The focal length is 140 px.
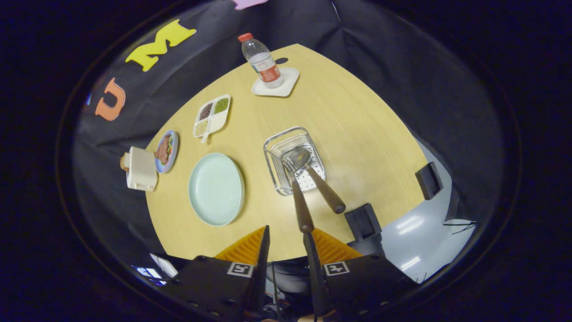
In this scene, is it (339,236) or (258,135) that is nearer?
(339,236)

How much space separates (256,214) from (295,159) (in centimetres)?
16.8

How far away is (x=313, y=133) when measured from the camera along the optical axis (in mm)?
309

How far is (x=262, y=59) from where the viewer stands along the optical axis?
0.255 m

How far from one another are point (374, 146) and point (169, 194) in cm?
71.1

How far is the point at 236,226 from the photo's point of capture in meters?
0.310

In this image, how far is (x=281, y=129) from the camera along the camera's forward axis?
0.337 meters

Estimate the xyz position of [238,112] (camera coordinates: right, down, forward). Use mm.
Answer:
(-158, -182, 394)

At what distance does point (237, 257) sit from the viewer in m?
0.073

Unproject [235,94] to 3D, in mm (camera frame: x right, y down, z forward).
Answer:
(-195, -284, 427)

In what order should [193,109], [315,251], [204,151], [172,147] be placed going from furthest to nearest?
[193,109], [172,147], [204,151], [315,251]

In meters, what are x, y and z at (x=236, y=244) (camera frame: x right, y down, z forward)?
(-0.043, 0.073, 0.091)

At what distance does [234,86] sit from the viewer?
444mm

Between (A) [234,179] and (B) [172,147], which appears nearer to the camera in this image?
(A) [234,179]

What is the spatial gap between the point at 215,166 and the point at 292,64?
46.8cm

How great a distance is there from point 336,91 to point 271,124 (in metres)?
0.201

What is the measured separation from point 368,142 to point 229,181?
13.36 inches

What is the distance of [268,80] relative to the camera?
33.4 cm

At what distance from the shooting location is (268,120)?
35.4cm

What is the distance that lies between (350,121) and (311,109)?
0.100 m

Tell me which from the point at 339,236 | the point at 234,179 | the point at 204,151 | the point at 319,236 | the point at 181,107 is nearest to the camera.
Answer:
the point at 319,236

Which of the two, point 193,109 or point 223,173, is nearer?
point 223,173

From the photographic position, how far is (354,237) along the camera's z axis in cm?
23.1
